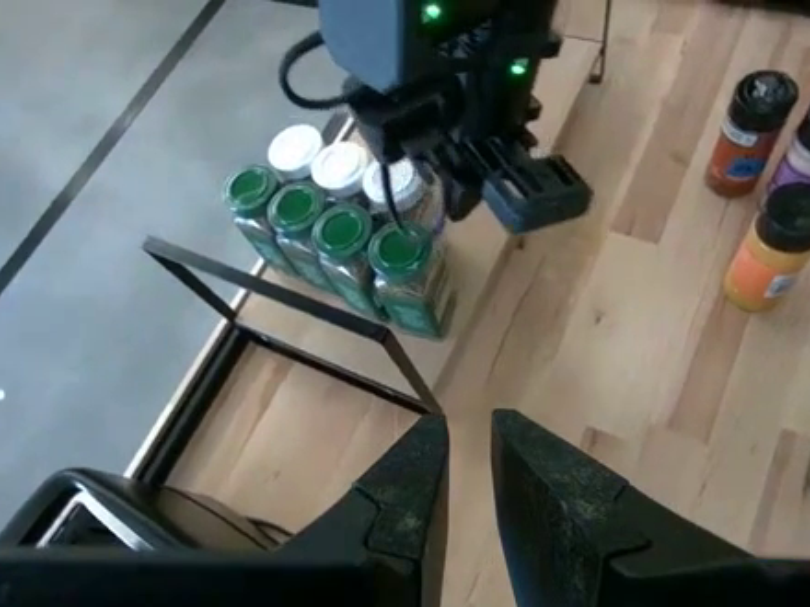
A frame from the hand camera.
Would the orange spice jar at (764, 98) go between two walls 0.019 m apart? True or false?
false
Please compute the straight-line distance between the white lid at (295, 148) and the orange spice jar at (764, 98).
I get 0.358 m.
What's the overall length of the orange spice jar at (764, 98)?
That's around 0.109 m.
How far from the camera would you say the white lid at (295, 148) is?
About 0.463 m.
